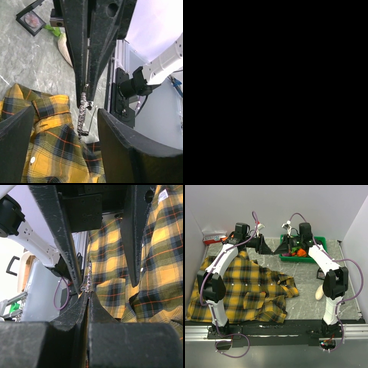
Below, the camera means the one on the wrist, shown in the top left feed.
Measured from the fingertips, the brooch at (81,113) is 0.8 in away.
